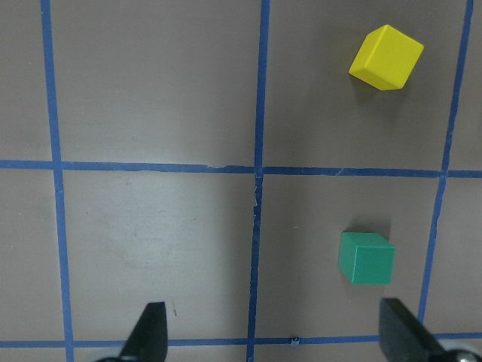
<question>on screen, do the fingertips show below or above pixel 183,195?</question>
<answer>below</answer>
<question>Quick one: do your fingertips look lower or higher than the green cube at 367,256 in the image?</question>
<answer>lower</answer>
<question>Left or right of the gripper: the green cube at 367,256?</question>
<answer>right</answer>
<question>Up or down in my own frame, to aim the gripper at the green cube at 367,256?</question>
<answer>down</answer>
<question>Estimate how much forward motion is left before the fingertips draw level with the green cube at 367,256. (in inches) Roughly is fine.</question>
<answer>10</answer>
